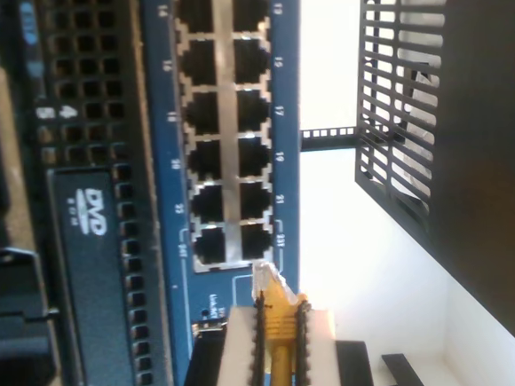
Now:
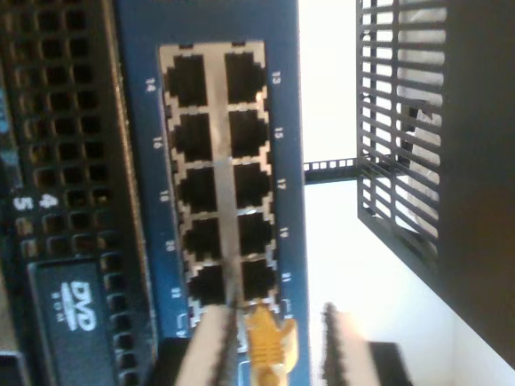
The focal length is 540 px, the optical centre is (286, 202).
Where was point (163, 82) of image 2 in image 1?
[174, 9]
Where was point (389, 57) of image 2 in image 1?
[392, 20]
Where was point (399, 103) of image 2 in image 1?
[399, 66]
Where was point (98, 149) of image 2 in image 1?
[114, 65]
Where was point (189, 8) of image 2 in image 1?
out of view
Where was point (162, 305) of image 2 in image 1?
[166, 219]
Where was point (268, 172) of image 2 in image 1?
[267, 99]
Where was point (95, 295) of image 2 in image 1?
[107, 202]
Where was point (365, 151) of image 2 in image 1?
[365, 115]
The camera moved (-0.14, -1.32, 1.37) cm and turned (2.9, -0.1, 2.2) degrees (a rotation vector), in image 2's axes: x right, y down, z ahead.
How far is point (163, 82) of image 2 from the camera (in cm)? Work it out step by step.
In image 1: (174, 9)
Lens distortion: small
With the camera's turn undone = (174, 9) rotated by (-2.9, 0.1, -2.2) degrees = (170, 44)
Parallax in y = 44 - 82 = -38 px
Pixels from centre = 44 - 202 = -158 px
Depth = (focal length × move down - pixels from centre × move ahead) / parallax = (540 × (-1.32) - (-158) × 1.37) / (-38) = (-712.8 - (-216.46)) / (-38) = -496.34 / (-38) = 13.1 cm
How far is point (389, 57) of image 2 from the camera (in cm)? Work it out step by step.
In image 1: (392, 20)
Lens distortion: small
With the camera's turn undone = (392, 20) rotated by (-2.9, 0.1, -2.2) degrees = (385, 46)
Parallax in y = 46 - 57 = -11 px
Pixels from centre = 46 - 202 = -156 px
Depth = (focal length × move down - pixels from centre × move ahead) / parallax = (540 × (-1.32) - (-156) × 1.37) / (-11) = (-712.8 - (-213.72)) / (-11) = -499.08 / (-11) = 45.4 cm
